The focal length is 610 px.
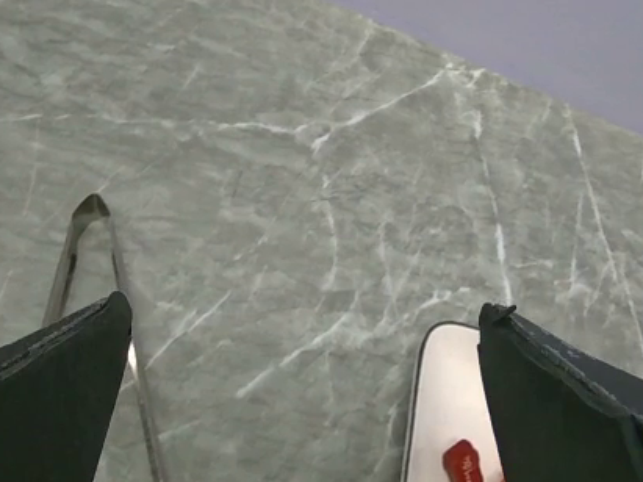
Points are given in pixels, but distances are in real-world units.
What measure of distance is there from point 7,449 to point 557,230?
1.395 ft

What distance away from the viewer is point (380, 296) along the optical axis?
368 millimetres

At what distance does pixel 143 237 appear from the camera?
13.19 inches

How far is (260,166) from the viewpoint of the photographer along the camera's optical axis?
0.388 m

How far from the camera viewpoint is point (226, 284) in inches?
13.29

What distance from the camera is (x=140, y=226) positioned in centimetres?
33.8

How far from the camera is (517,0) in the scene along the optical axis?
48.2cm

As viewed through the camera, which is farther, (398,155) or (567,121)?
(567,121)

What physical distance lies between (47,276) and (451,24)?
0.372 m

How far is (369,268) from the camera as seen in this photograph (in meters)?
0.377

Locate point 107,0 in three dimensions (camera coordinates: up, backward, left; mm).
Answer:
(164, -416, 146)

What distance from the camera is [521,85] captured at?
0.534 meters

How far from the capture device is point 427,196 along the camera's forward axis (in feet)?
1.392

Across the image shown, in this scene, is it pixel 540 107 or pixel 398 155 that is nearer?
pixel 398 155

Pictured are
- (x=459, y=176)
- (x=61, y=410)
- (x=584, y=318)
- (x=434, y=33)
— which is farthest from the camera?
(x=434, y=33)

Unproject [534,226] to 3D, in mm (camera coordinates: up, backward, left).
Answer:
(11, -446, -156)

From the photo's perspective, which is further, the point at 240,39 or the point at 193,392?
the point at 240,39

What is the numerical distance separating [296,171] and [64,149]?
0.138 meters

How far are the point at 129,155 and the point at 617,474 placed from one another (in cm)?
32.9

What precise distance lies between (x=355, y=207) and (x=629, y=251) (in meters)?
0.230

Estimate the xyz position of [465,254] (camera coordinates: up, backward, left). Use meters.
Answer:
(-0.009, -0.410, -0.096)

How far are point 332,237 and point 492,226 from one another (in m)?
0.126

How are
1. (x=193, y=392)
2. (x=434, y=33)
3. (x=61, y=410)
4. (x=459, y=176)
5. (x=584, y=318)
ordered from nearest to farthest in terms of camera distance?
(x=61, y=410) → (x=193, y=392) → (x=584, y=318) → (x=459, y=176) → (x=434, y=33)
